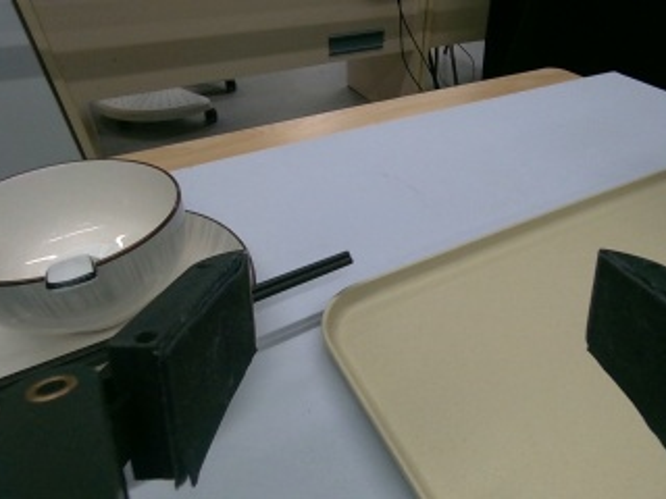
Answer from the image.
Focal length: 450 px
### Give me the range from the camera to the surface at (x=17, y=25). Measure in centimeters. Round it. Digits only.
110

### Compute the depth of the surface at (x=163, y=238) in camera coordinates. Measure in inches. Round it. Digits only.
9

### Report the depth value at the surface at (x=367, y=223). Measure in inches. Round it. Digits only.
14

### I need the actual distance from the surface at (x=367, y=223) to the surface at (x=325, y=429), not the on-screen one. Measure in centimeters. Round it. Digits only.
17

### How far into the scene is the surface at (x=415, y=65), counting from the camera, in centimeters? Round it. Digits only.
162

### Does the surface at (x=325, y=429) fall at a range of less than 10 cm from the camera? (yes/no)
No.

